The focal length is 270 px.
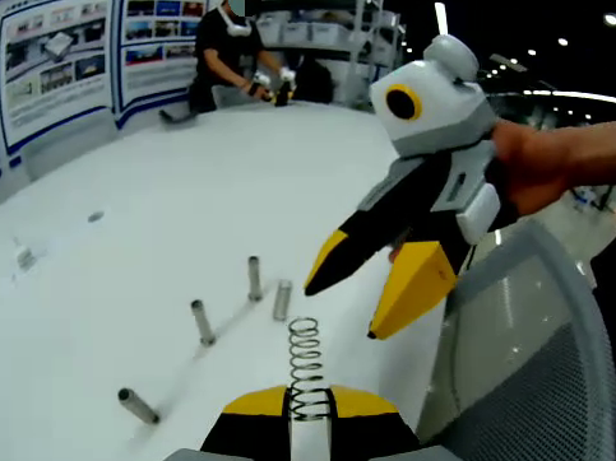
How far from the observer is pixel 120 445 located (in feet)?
0.44

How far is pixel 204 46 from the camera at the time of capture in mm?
1151

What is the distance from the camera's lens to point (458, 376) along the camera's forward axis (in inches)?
9.48

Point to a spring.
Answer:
[306,357]

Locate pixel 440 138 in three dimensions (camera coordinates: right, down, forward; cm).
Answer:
(8.6, -6.2, 15.5)

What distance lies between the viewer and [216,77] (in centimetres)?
128.8

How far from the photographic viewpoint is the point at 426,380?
0.23 m

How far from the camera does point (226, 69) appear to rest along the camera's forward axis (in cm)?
123.2

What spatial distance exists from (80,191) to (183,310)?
517 mm

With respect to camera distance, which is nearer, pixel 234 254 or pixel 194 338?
pixel 194 338

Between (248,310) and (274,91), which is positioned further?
(274,91)

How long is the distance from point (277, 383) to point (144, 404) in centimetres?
12.1

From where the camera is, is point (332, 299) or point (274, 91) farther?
point (274, 91)

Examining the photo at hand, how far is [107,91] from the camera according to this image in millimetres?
1479

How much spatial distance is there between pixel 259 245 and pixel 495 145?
1.045ft

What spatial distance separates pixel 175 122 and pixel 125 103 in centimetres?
138.1

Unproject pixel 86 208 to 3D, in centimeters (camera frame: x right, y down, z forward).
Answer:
(-47.0, -6.4, 43.4)

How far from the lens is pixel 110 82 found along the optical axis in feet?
4.79
